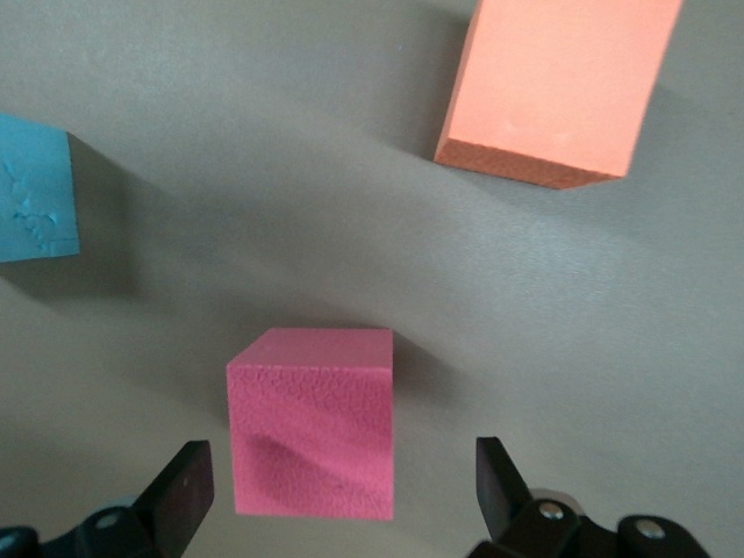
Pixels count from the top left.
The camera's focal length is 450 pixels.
Query: How far off is the light blue block at (37, 197) from whoever took this picture?
A. 25 mm
B. 194 mm
C. 50 mm
D. 98 mm
Result: B. 194 mm
Query: How far off is the orange block at (556, 76) from whoever took this picture?
A. 56 mm
B. 89 mm
C. 142 mm
Result: C. 142 mm
Query: How far off is the pink block at (308, 390) from whoever took this picture?
A. 158 mm
B. 90 mm
C. 52 mm
Result: A. 158 mm
Query: The pink block at (308, 390) width?
A. 57 mm
B. 109 mm
Result: A. 57 mm
Query: Measure how far the pink block at (308, 390) and the orange block at (556, 76) are from each other.
A. 40 mm
B. 133 mm
C. 89 mm
D. 60 mm
Result: B. 133 mm
